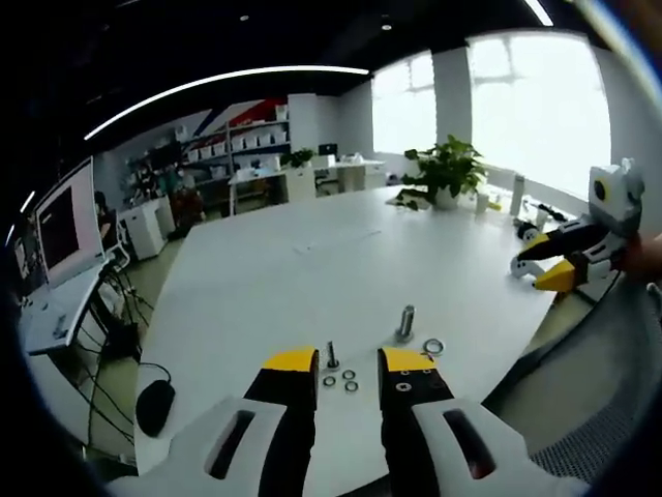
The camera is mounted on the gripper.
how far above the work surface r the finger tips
19.4 cm.

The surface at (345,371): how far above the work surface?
0.0 cm.

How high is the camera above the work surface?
29.6 cm.

